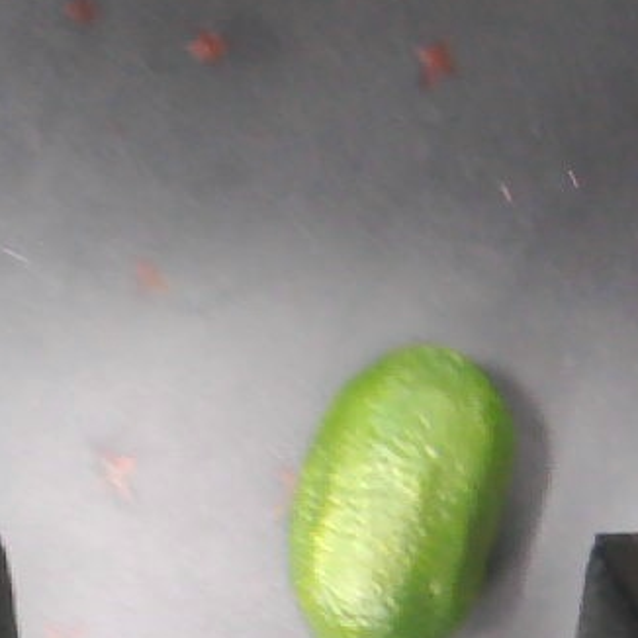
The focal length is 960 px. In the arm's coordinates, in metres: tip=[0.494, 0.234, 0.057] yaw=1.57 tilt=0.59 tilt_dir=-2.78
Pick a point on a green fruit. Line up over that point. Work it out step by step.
Green fruit: pixel (404, 476)
Where the gripper would land: (386, 555)
Gap right in the picture ≈ 0.004 m
Gap up in the picture ≈ 0.018 m
Picture right, in the arm's axes = (cos(yaw), sin(yaw)) = (cos(1.57), sin(1.57)) = (0.001, 1.000)
Picture up, in the arm's axes = (-sin(yaw), cos(yaw)) = (-1.000, 0.001)
Move = gap right · picture right + gap up · picture up = 0.004 · (0.001, 1.000) + 0.018 · (-1.000, 0.001) = (-0.018, 0.004) m
New position = tip + move = (0.494, 0.234) + (-0.018, 0.004) = (0.476, 0.238) m
Length of the move = √((-0.018)² + 0.004²) = 0.018 m
Already lined up (within 0.02 m)? 0.018 < 0.02, so yes
